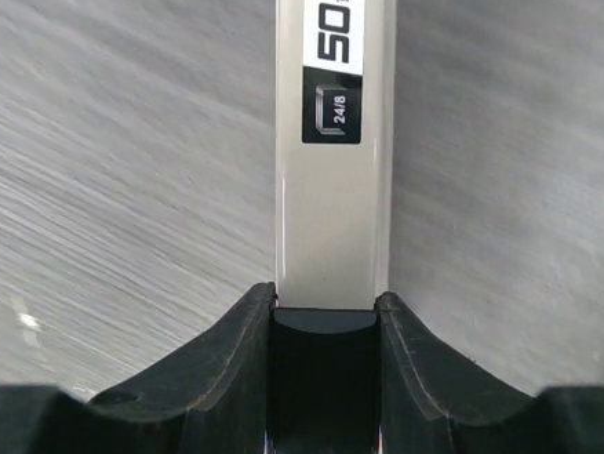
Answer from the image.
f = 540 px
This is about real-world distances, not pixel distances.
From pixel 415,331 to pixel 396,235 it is 8.0cm.
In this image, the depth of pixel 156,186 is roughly 20.3cm.
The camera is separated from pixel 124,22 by 18.9cm.
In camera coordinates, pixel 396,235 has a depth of 18.5cm.
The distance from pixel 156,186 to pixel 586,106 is 14.9cm.
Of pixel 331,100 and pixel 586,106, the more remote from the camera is pixel 586,106.
